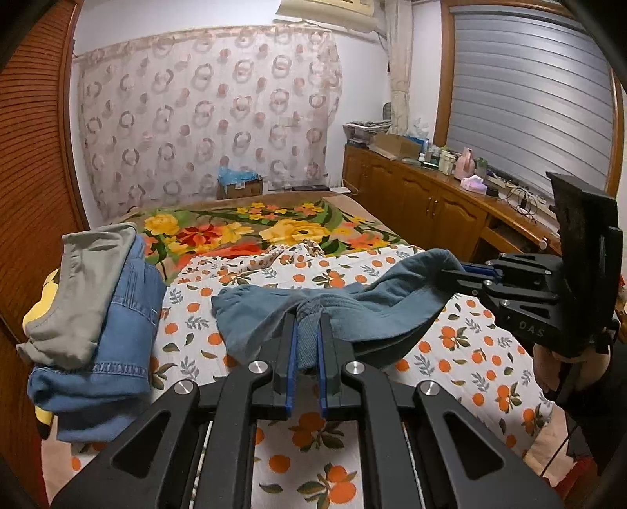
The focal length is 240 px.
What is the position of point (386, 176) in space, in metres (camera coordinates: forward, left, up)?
(1.670, -0.598, 0.651)

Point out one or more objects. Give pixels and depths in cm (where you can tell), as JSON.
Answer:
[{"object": "pants", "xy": [274, 317]}, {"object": "bed", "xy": [451, 376], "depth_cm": 25.3}]

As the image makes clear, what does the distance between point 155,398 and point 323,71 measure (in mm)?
2175

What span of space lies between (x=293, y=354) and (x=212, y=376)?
21.1 centimetres

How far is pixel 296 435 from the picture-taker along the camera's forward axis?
0.655 feet

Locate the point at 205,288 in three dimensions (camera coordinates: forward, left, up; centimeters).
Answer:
(36.2, 16.1, -4.0)

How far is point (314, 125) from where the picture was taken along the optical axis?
70.40 inches

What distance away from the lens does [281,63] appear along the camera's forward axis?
4.503 feet

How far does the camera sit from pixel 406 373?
26.1 cm

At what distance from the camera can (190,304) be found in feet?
1.09

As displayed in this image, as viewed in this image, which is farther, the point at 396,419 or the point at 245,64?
the point at 245,64

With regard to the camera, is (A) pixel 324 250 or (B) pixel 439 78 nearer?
(A) pixel 324 250

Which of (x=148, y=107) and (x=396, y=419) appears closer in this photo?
(x=396, y=419)

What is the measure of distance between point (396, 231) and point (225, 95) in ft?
5.35

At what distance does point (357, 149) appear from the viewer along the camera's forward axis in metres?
1.91

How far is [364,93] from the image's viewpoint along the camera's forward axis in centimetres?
173.3

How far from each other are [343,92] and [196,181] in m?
1.45

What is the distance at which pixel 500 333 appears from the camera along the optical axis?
0.998 ft
